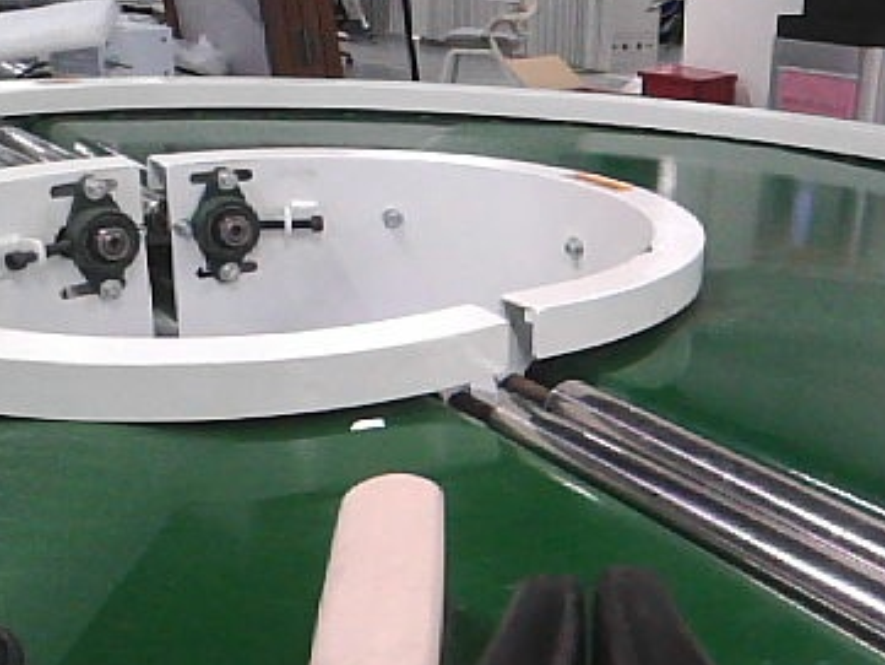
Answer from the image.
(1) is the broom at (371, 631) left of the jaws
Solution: yes
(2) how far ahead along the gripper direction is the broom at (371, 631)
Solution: Counting only the direction the gripper points, the broom at (371, 631) is ahead of the jaw tips by 20.0 centimeters.
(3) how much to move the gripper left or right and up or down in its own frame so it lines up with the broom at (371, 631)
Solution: To line the gripper up with the broom at (371, 631) in its own frame, it should move 5.8 centimeters left and 13.1 centimeters down.
